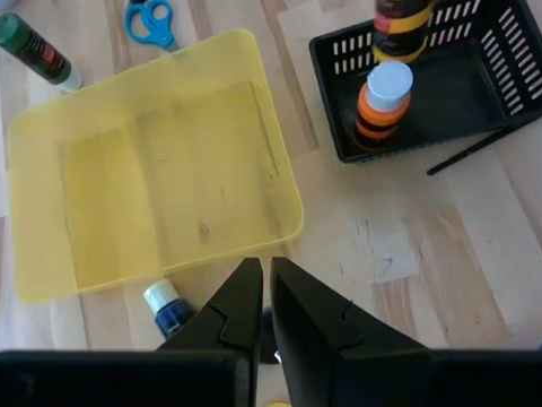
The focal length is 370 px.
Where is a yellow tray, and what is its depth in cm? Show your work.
Position in the image: (155, 188)
Opposite edges: (11, 206), (279, 130)
Size in pixels = √((279 - 11)² + (206 - 130)²) = 279 px
Physical size ≈ 26.4 cm
Depth = focal length × physical size / size in pixels = 370 × 26.4 / 279 = 35.0 cm
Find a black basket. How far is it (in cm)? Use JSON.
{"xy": [489, 85], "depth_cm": 30.5}
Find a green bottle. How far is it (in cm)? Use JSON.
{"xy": [15, 35], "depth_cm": 33.7}
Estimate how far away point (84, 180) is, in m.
0.398
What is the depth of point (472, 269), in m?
0.284
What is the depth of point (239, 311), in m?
0.071
